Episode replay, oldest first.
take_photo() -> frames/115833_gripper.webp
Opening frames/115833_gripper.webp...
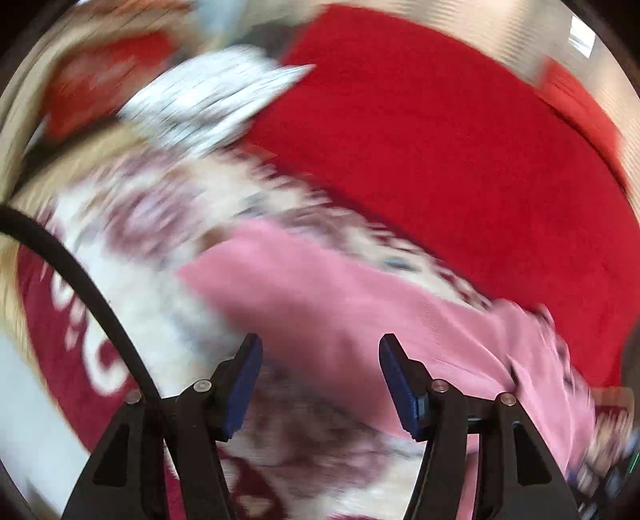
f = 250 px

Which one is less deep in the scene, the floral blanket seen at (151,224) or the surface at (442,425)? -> surface at (442,425)
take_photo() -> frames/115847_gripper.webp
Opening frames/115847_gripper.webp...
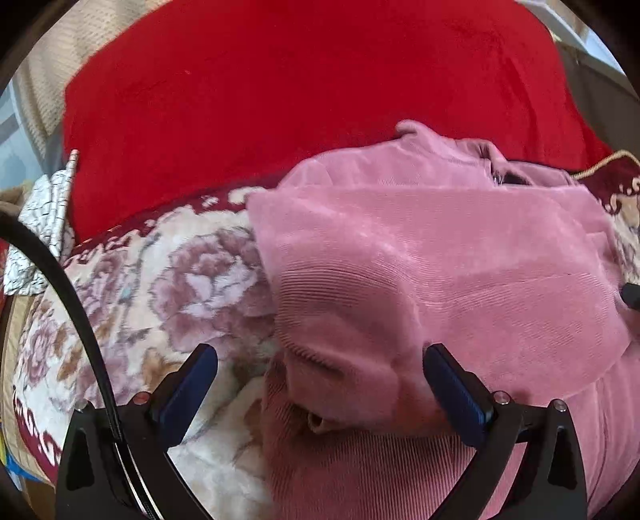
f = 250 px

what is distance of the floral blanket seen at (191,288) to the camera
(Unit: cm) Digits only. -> 19.3
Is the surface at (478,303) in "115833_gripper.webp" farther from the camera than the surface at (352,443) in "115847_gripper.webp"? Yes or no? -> yes
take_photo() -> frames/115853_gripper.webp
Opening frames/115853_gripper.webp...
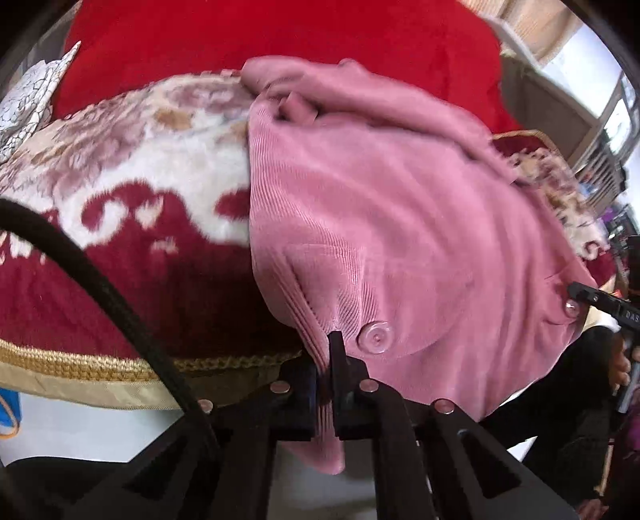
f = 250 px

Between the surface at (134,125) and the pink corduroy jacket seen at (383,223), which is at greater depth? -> surface at (134,125)
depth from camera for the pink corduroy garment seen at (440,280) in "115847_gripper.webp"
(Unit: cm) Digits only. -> 12.7
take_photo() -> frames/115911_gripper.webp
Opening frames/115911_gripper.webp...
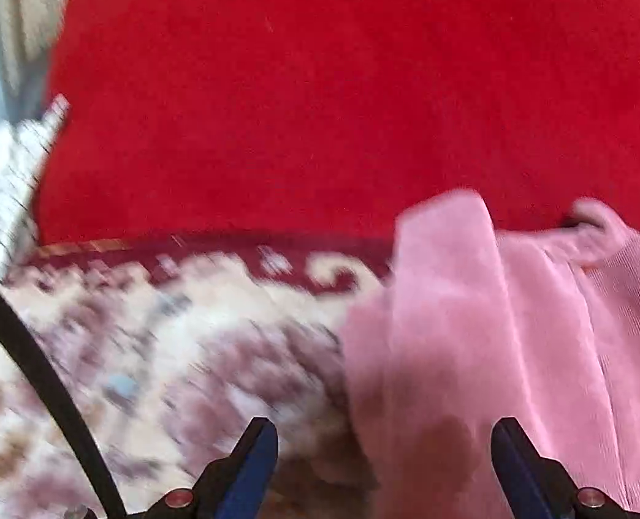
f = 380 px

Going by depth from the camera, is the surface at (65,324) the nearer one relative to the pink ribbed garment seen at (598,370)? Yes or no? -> no
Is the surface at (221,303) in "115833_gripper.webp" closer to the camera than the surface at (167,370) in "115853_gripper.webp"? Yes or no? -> no
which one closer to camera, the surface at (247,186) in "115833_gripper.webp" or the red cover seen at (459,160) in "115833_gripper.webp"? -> surface at (247,186) in "115833_gripper.webp"
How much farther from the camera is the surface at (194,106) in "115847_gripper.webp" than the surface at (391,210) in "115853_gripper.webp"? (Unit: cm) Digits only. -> 15.5
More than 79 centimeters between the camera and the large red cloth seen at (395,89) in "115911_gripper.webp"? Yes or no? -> no
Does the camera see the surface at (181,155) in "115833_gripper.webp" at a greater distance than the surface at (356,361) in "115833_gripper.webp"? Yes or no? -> yes
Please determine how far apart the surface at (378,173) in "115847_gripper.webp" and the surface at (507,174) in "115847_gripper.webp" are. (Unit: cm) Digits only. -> 15.5
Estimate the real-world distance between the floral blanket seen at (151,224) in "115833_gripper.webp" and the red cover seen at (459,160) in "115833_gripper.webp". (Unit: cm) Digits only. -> 50.6
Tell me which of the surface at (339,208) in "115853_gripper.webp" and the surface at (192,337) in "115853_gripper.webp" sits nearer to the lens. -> surface at (192,337) in "115853_gripper.webp"
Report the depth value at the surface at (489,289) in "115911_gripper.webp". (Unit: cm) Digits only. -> 16.4
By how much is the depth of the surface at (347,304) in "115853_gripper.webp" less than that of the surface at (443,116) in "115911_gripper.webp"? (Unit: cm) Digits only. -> 23.1
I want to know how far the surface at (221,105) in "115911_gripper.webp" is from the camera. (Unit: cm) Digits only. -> 39.3
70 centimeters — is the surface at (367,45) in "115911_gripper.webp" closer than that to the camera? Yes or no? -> yes
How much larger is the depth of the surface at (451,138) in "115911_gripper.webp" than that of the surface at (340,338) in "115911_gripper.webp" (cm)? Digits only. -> 10.4
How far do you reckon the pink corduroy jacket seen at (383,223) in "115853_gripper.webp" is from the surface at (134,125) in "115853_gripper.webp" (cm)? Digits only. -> 25.2
